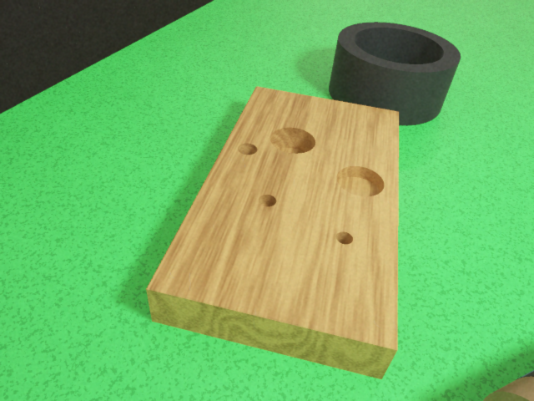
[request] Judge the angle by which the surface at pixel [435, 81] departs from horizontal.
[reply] 90°
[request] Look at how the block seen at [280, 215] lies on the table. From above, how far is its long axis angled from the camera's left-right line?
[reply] 77°
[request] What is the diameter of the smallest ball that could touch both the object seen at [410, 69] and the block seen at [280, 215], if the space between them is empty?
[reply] 0.024 m
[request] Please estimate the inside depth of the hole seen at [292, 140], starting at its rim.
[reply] 0.017 m
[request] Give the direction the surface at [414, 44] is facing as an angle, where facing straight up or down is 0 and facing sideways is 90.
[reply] 90°
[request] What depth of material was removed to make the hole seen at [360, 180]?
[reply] 0.009 m
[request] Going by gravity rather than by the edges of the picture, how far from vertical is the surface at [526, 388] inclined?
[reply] 41°
